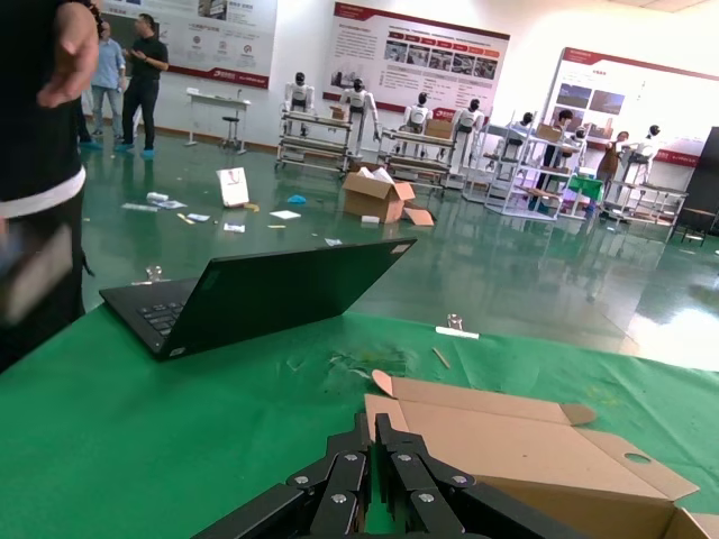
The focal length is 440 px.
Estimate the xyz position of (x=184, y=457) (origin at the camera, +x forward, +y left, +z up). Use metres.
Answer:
(0.401, 0.157, -0.175)

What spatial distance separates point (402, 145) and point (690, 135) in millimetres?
3679

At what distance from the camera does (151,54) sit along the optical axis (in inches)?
181.38

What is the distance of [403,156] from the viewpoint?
5456 mm

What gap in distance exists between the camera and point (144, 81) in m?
4.678

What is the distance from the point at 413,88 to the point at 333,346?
18.190ft

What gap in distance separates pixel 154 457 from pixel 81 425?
3.22 inches

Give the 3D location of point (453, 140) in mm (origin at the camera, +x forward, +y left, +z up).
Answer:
(5338, -1174, 1533)

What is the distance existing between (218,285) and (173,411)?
137mm

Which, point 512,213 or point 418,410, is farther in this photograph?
point 512,213

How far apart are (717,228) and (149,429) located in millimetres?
7162

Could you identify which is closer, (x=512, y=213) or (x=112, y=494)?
(x=112, y=494)

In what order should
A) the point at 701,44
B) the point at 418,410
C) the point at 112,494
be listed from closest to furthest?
the point at 112,494
the point at 418,410
the point at 701,44

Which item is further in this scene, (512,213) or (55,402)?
(512,213)

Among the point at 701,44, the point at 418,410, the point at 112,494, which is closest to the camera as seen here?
the point at 112,494

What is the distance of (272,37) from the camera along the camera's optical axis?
5.312 m

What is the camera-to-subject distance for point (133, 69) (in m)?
4.681

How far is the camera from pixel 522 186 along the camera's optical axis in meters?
5.219

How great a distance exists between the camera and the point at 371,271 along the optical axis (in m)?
0.643

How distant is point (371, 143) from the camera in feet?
17.769

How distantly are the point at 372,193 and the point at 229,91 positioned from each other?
2.752 m

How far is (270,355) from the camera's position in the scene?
576 mm

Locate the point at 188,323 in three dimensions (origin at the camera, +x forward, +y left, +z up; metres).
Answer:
(0.495, 0.189, -0.064)
